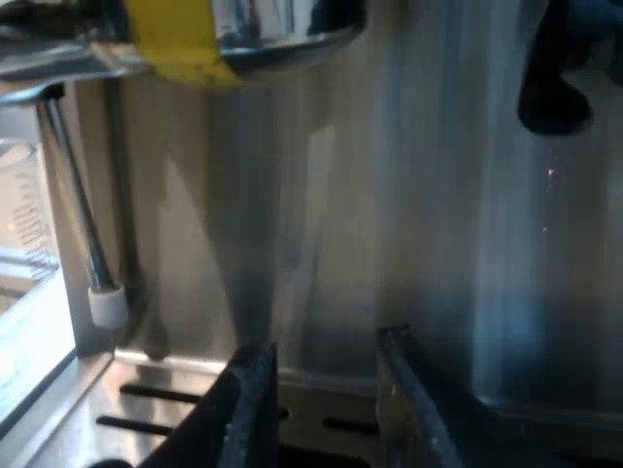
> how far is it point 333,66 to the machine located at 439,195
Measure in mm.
50 mm
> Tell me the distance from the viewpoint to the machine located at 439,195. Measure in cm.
18.2 cm
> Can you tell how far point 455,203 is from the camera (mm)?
182 mm
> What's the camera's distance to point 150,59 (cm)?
11.0 cm
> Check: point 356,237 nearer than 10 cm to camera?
nope
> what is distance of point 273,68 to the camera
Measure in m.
0.116 m
